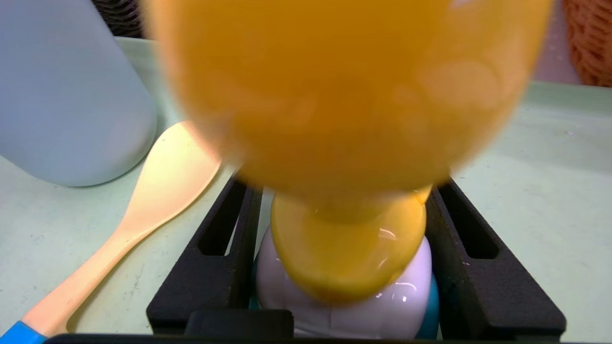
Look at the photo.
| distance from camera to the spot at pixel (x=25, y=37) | 0.101 m |
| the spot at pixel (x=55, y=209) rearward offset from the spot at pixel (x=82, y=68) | 0.029 m |
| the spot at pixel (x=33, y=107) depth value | 0.113 m |
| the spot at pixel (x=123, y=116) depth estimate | 0.144 m |
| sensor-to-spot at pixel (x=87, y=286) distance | 0.115 m |
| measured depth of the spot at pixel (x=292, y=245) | 0.086 m |
